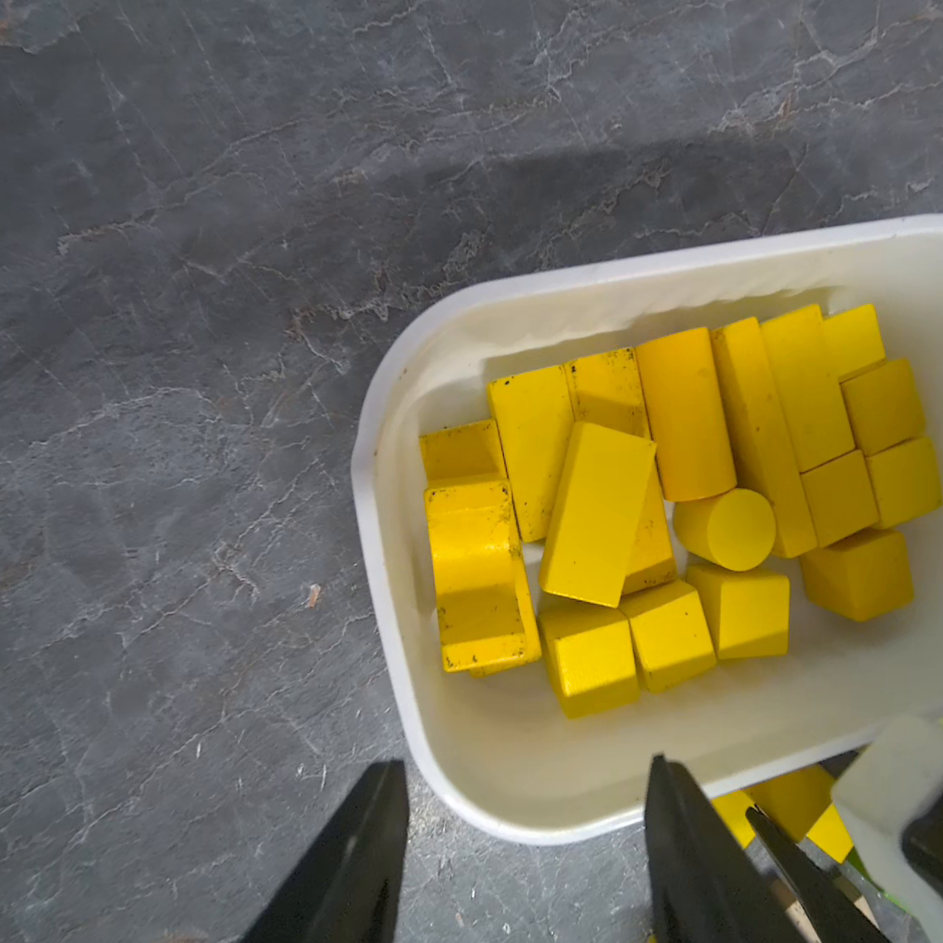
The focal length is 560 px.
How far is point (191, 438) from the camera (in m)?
0.21
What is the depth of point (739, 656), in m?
0.22
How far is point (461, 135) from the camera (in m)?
0.22
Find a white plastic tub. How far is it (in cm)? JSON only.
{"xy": [544, 778], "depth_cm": 19.0}
